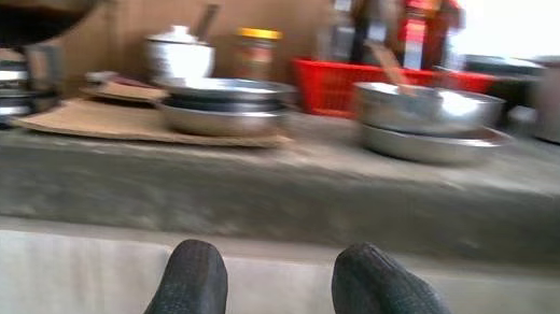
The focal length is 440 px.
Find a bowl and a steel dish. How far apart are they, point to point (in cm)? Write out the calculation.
Bowl: pixel (430, 111), depth ≈ 46.1 cm
Steel dish: pixel (185, 120), depth ≈ 47.0 cm
Gap across the image ≈ 26.1 cm
Depth gap = 47.0 - 46.1 = 0.9 cm
Straight-line distance = √(gap across the image² + depth gap²) = √(26.1² + 0.9²) = 26.1 cm
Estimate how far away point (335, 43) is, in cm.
75.6
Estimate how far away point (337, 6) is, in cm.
75.2
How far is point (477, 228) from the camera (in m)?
0.448
